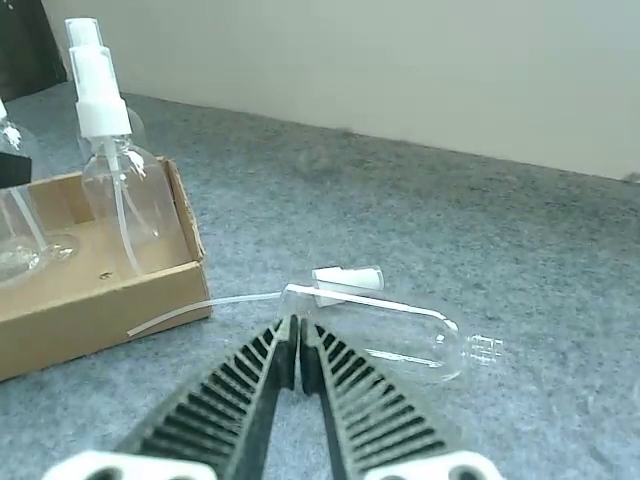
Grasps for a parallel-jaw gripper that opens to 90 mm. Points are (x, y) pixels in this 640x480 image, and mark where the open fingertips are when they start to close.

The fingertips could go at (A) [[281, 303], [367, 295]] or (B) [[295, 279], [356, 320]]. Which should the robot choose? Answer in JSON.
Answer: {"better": "B", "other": "finger_hits_object"}

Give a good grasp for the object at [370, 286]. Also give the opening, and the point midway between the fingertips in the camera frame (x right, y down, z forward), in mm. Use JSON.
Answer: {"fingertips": [[330, 264], [348, 329]], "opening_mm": 58, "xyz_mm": [5, 33, 273]}

